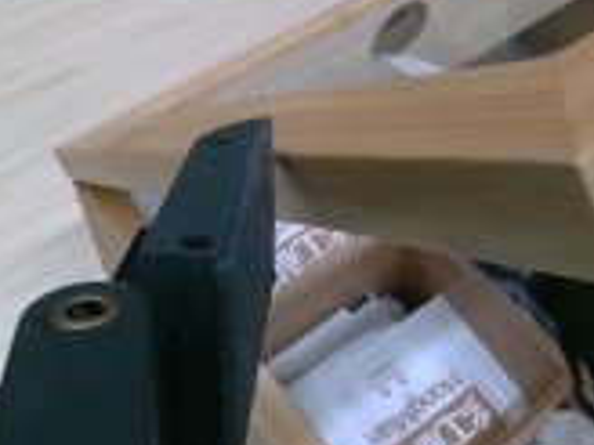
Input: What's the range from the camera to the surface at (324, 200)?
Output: 4.6 inches.
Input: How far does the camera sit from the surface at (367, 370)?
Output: 9.7 inches.
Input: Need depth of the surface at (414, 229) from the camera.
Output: 3.9 inches.
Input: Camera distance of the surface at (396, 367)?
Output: 9.8 inches.
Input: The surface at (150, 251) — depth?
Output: 3.1 inches.
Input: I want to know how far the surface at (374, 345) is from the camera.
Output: 10.0 inches.
